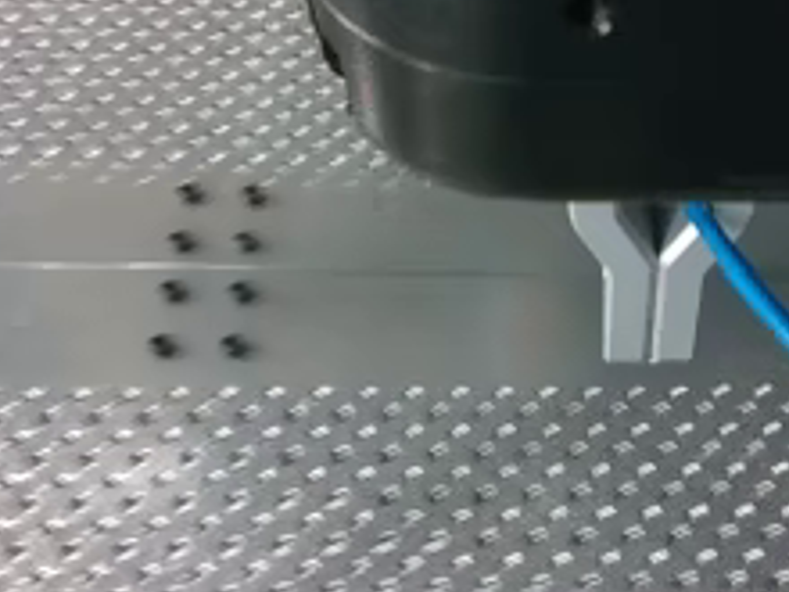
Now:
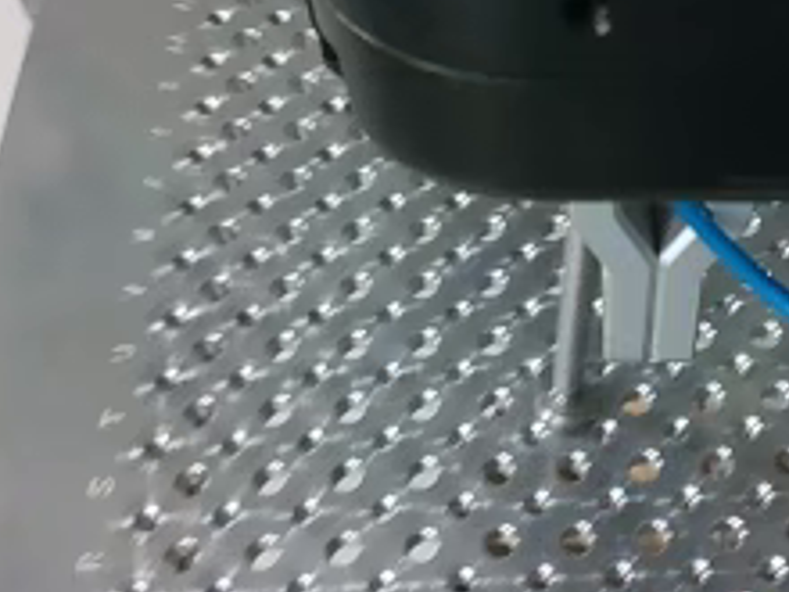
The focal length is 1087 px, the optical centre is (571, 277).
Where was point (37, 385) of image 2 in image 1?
out of view
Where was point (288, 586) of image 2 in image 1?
out of view
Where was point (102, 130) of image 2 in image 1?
out of view
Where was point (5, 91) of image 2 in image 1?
out of view
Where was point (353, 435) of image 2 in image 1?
out of view
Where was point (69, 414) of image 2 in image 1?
out of view
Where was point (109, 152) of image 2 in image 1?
out of view
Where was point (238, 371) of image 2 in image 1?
out of view
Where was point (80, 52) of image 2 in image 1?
out of view
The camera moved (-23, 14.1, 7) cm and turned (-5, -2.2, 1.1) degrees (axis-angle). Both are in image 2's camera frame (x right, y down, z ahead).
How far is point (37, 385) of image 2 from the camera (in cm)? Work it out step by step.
Match in image 1: out of view, so can't triangulate
Depth by eye ≈ 29.9 cm
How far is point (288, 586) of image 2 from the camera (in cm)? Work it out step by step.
Match in image 1: out of view, so can't triangulate
Depth by eye ≈ 27.5 cm
